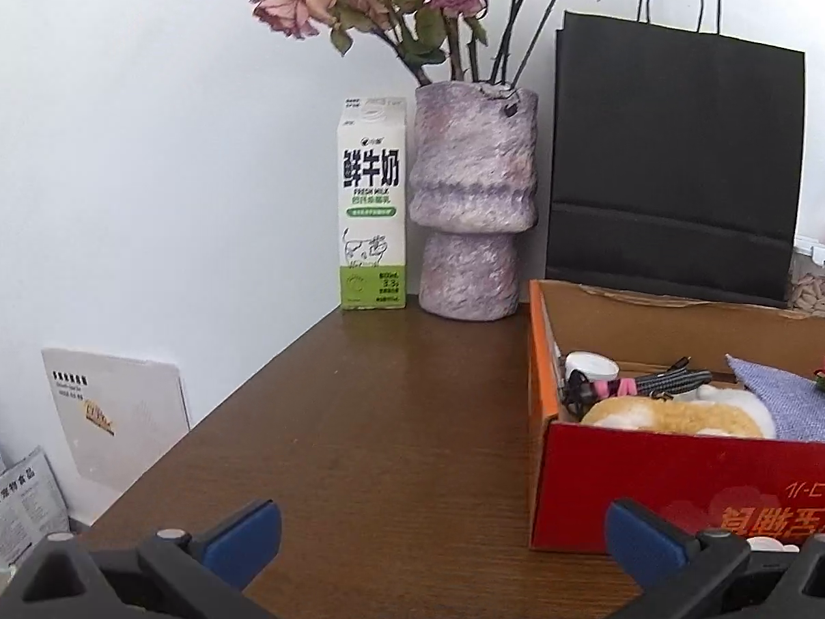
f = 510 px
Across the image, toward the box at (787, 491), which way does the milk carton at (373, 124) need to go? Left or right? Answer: right
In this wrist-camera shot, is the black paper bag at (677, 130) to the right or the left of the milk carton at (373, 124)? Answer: right
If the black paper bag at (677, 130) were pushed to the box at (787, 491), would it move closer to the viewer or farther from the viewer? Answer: closer
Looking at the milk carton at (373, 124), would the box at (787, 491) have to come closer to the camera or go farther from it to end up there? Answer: farther
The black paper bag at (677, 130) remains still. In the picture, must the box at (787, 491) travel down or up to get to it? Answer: up
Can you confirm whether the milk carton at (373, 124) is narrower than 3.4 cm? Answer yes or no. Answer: No.
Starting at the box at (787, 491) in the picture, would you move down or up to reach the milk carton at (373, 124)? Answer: up
